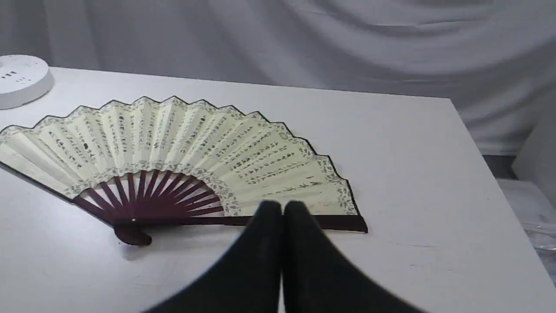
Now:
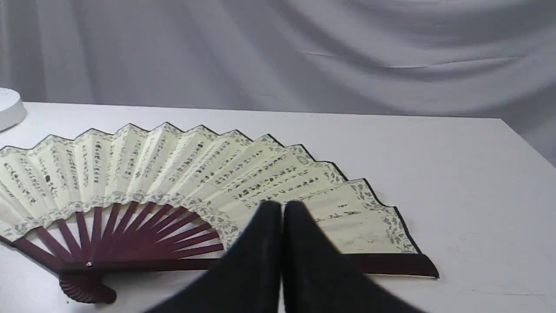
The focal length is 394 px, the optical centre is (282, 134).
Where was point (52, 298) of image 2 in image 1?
[106, 239]
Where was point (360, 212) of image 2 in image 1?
[322, 183]
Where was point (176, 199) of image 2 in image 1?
[187, 168]
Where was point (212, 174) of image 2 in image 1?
[213, 146]
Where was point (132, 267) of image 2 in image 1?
[162, 222]
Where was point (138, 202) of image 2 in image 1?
[159, 170]
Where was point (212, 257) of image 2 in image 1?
[216, 216]
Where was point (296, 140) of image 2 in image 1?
[281, 114]
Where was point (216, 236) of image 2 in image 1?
[218, 200]
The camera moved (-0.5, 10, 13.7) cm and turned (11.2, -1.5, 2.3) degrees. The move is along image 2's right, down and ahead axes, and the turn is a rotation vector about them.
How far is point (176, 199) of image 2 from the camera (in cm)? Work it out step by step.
Match in image 1: (187, 168)
Lens distortion: small
Without the rotation = (187, 168) rotated by (-11.2, 1.5, -2.3) degrees = (198, 251)
Shift in y = 251 − 199 = 52 px
Pixels from centre = 251 − 134 = 117 px
Depth = (focal length × move down − pixels from centre × move ahead) / shift = (394 × 10 − 117 × 13.7) / 52 = (3940 − 1602.9) / 52 = 2337.1 / 52 = 44.9 cm
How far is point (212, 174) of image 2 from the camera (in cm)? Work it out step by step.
Match in image 1: (213, 146)
Lens distortion: small
Without the rotation = (213, 146) rotated by (-11.2, 1.5, -2.3) degrees = (224, 227)
Shift in y = 227 − 174 = 53 px
Pixels from centre = 227 − 134 = 93 px
Depth = (focal length × move down − pixels from centre × move ahead) / shift = (394 × 10 − 93 × 13.7) / 53 = (3940 − 1274.1) / 53 = 2665.9 / 53 = 50.3 cm
